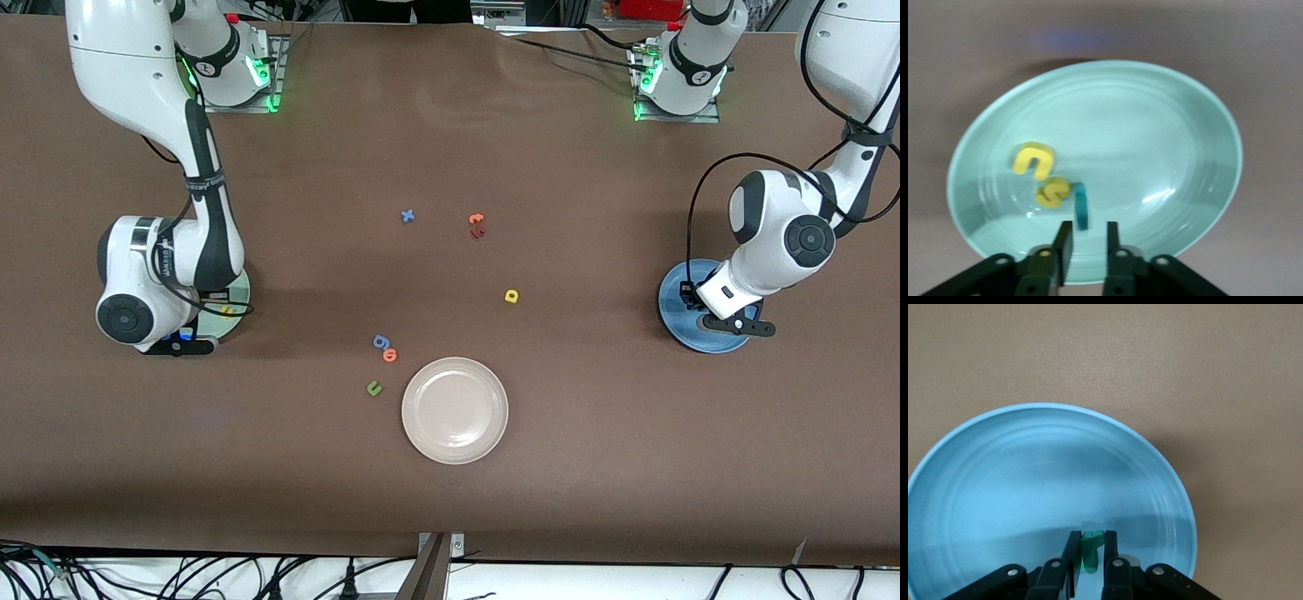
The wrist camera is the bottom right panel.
distance camera the blue plate seen at (1032,477)
A) 0.312 m
B) 0.171 m
B) 0.171 m
distance camera the small teal letter seen at (1091,554)
A) 0.326 m
B) 0.713 m
C) 0.149 m
C) 0.149 m
distance camera the point at (1084,419)
A) 0.103 m
B) 0.151 m
B) 0.151 m
distance camera the point at (961,381)
A) 0.117 m
B) 0.164 m
B) 0.164 m
